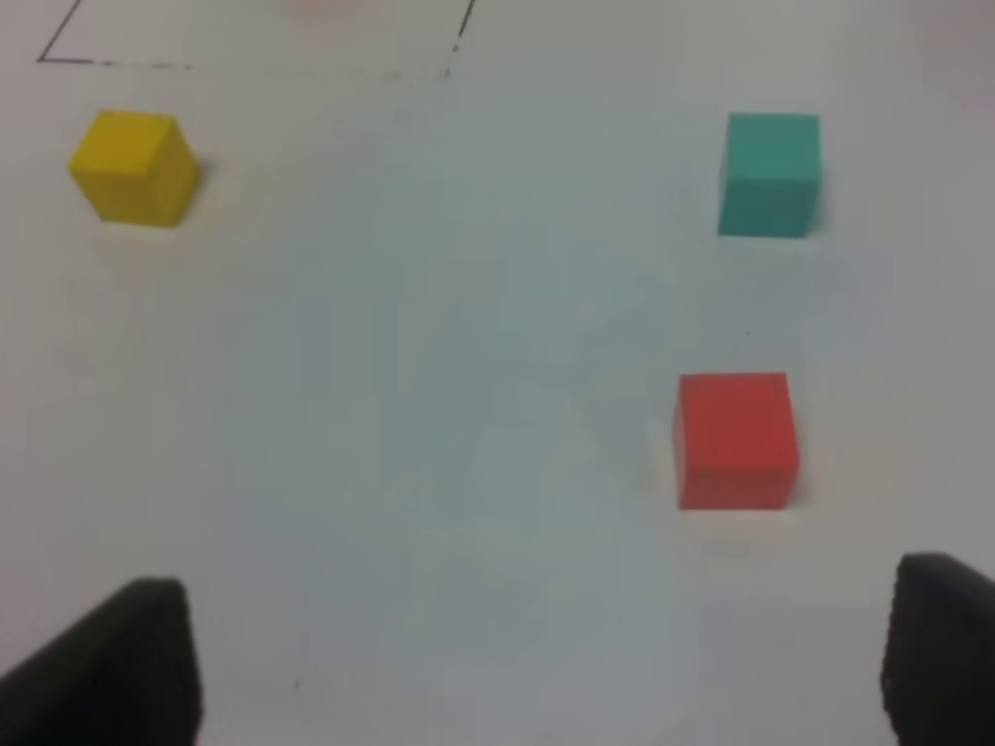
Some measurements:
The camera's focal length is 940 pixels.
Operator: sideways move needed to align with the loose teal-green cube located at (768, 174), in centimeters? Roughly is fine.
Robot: 13 cm right
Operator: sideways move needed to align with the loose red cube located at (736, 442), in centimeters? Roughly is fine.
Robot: 9 cm right
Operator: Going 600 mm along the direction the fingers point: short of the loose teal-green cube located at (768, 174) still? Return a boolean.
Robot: false
